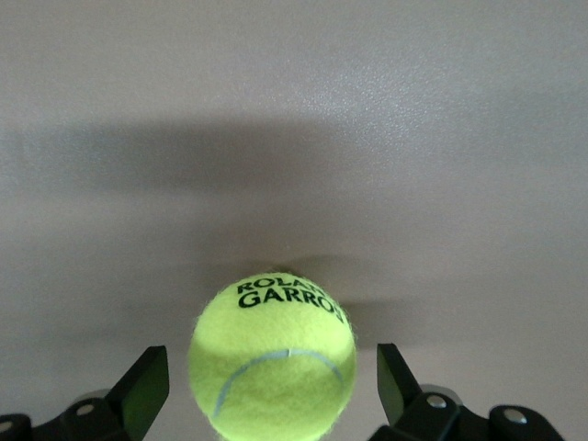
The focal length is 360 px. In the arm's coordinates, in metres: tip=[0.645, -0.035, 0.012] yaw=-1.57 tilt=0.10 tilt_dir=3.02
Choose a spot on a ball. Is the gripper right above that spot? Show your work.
Ball: at (272, 357)
Spot straight below the gripper: (272, 351)
Gap right in the image ≈ 0.003 m
Gap up in the image ≈ 0.022 m
Image right, in the arm's axes = (cos(yaw), sin(yaw)) = (cos(-1.57), sin(-1.57)) = (0.001, -1.000)
Image up, in the arm's axes = (-sin(yaw), cos(yaw)) = (1.000, 0.001)
Move = gap right × image right + gap up × image up = 0.003 × (0.001, -1.000) + 0.022 × (1.000, 0.001) = (0.022, -0.003) m
Target = tip + move = (0.645, -0.035) + (0.022, -0.003) = (0.667, -0.038) m
Length of the move = √(0.022² + (-0.003)²) = 0.022 m
Lined up (within 0.02 m)? 0.022 ≥ 0.02, so no
